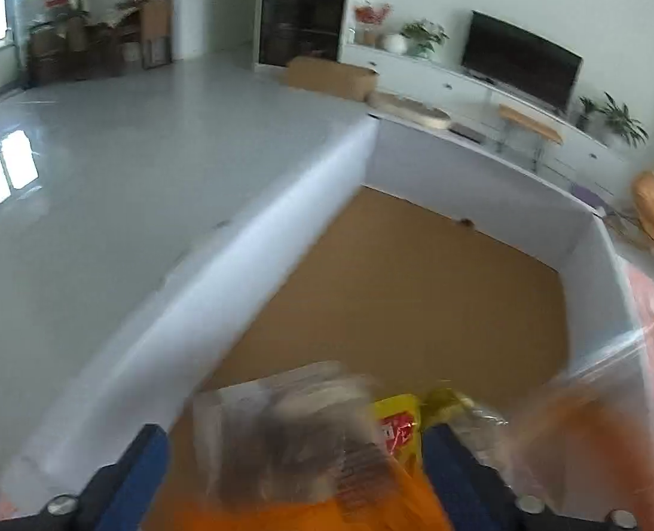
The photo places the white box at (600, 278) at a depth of 0.30 metres.
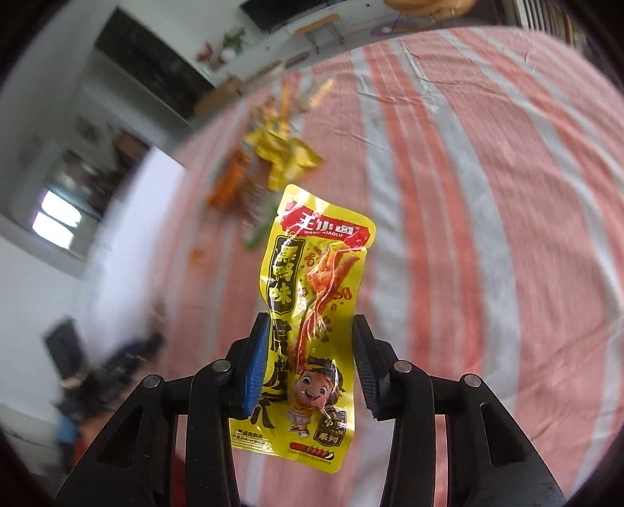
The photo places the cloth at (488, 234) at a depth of 0.14 metres.
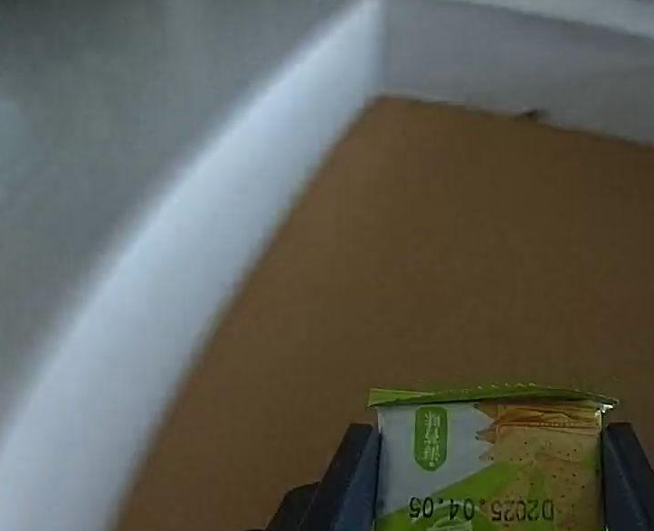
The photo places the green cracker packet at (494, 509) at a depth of 0.10 metres.
